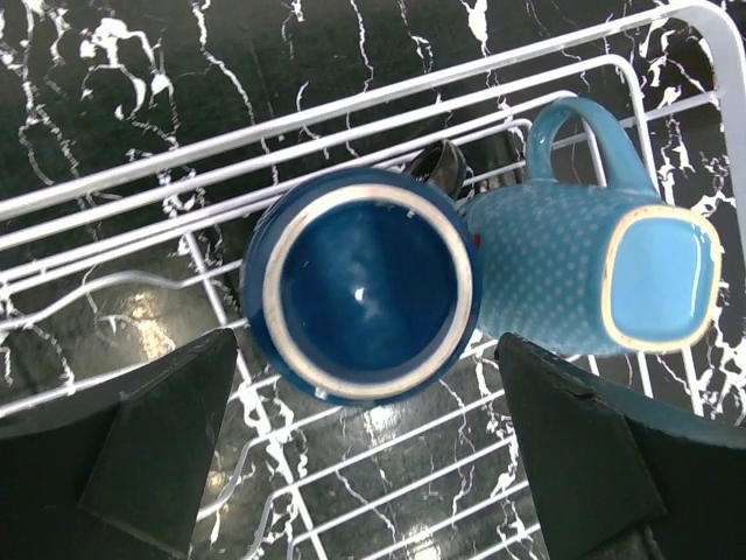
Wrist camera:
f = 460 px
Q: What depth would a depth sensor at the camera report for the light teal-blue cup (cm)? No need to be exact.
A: The camera depth at the light teal-blue cup is 15 centimeters.
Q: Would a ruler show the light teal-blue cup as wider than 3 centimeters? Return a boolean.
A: True
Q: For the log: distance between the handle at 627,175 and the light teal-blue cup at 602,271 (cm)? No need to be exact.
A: The distance of the handle at 627,175 from the light teal-blue cup at 602,271 is about 5 centimeters.
